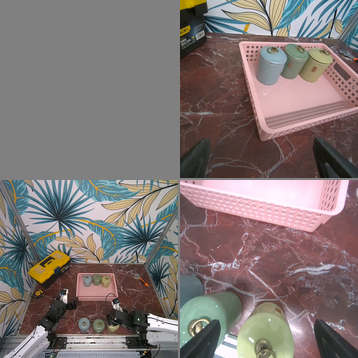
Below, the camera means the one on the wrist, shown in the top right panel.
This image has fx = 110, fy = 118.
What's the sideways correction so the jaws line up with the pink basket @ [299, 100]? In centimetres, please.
11.7 centimetres right

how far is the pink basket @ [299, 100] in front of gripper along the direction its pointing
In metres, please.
0.208 metres

